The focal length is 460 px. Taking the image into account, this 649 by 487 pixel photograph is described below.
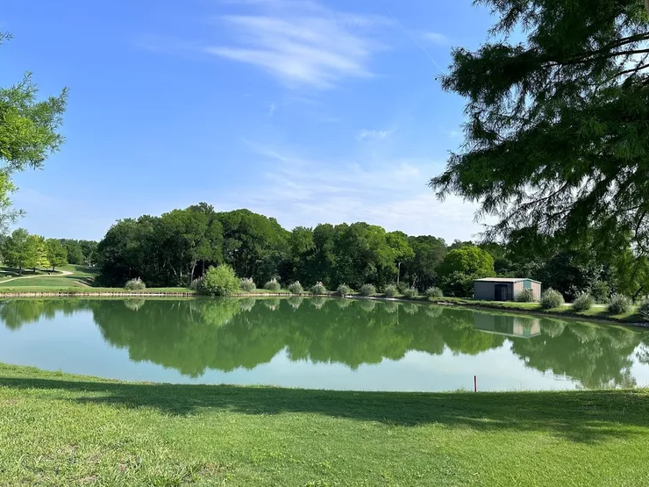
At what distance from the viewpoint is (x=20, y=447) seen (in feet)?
11.2

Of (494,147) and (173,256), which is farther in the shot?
(173,256)

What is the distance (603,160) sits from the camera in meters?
4.75

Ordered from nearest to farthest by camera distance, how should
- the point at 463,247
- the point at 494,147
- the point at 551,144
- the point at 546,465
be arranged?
the point at 546,465
the point at 551,144
the point at 494,147
the point at 463,247

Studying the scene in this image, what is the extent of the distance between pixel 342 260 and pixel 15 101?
52753 millimetres

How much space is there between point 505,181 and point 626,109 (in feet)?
4.49

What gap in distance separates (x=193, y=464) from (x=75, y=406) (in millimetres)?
2393

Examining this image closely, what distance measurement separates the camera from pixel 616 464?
3.62 meters

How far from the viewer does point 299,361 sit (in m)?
14.5

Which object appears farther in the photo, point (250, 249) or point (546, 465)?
point (250, 249)

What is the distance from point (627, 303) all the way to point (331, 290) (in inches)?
1292

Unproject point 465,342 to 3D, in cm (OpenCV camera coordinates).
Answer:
(616, 435, 1997)

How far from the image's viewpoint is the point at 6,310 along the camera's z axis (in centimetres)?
2711

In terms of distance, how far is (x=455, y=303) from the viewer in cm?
4077

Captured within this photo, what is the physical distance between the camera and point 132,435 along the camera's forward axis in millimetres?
3834

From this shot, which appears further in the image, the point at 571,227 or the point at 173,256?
the point at 173,256

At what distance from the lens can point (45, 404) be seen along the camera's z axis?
4.89 metres

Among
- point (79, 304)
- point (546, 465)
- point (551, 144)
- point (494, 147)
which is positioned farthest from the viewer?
point (79, 304)

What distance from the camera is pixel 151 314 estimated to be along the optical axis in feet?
91.8

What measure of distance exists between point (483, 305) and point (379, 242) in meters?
20.3

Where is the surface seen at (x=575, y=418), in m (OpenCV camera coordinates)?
(2.93, 2.04, 5.30)

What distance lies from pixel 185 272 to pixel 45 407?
55024 millimetres

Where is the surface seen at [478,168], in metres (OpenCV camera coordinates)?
(1.79, -0.87, 5.32)
